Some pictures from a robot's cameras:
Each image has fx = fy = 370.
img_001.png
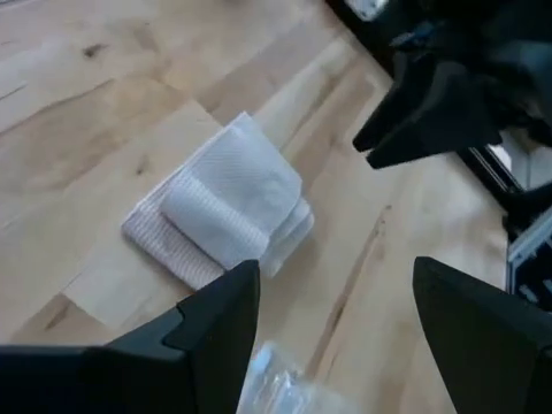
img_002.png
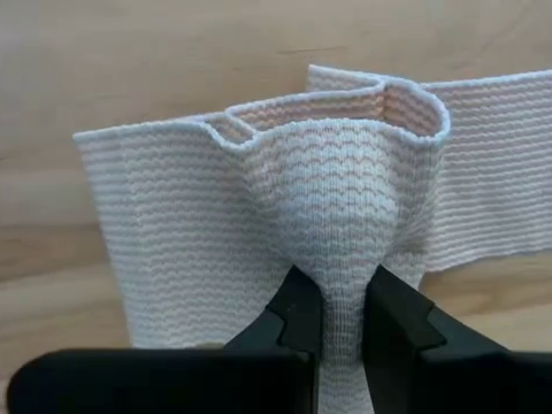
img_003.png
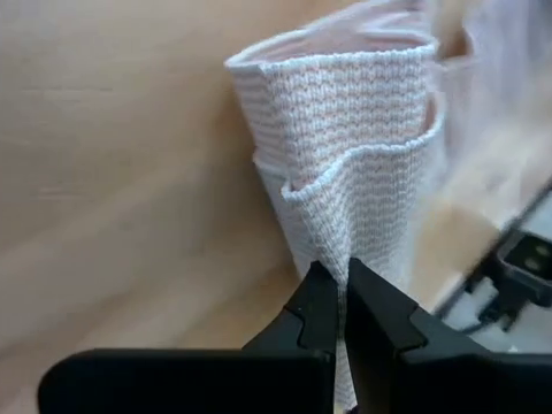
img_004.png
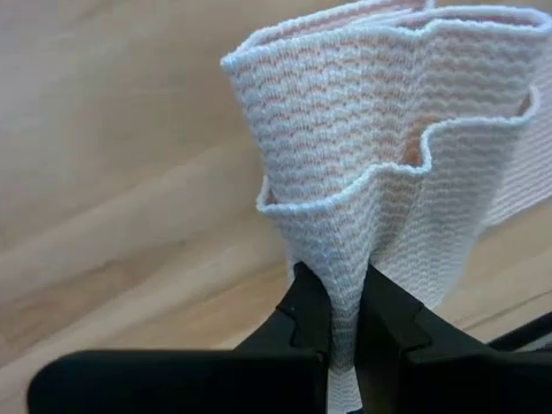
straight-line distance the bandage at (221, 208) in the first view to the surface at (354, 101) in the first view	29.3cm.
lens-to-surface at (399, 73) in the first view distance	27.4cm.
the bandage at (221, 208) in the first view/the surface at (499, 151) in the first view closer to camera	The bandage at (221, 208) in the first view.
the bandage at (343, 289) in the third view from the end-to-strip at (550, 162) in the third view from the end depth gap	5.2cm.
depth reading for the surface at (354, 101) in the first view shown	47.0cm.
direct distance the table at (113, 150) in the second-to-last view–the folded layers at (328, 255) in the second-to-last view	6.6cm.
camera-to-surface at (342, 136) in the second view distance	9.3cm.
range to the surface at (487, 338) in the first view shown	6.8cm.
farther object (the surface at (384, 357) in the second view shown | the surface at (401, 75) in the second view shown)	The surface at (401, 75) in the second view shown.
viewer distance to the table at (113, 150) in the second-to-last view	10.5cm.
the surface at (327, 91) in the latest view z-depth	8.0cm.
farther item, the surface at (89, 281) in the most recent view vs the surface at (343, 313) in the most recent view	The surface at (89, 281) in the most recent view.
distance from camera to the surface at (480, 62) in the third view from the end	13.2cm.
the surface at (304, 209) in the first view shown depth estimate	28.4cm.
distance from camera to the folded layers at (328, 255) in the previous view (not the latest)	9.9cm.
